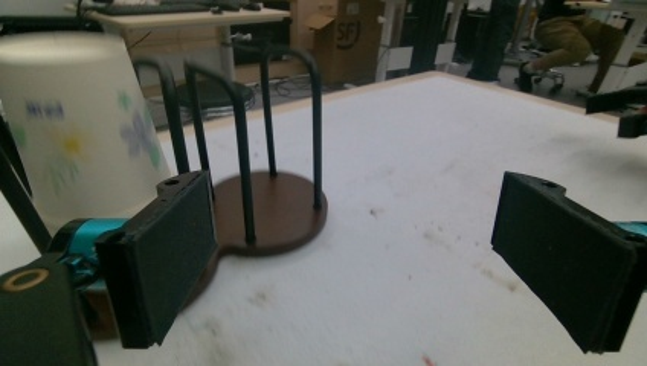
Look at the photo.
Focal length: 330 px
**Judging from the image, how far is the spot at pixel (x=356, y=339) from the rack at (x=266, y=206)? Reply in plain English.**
That's roughly 129 millimeters.

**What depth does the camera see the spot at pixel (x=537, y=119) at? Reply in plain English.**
That's 537 millimeters.

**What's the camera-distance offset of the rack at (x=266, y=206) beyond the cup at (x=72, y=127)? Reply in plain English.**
Something like 129 millimeters.

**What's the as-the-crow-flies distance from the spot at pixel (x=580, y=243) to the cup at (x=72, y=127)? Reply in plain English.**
I get 187 millimeters.

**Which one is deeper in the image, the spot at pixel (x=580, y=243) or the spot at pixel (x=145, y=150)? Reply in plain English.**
The spot at pixel (x=145, y=150) lies farther out.

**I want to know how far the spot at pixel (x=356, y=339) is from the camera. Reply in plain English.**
Maybe 191 millimeters.

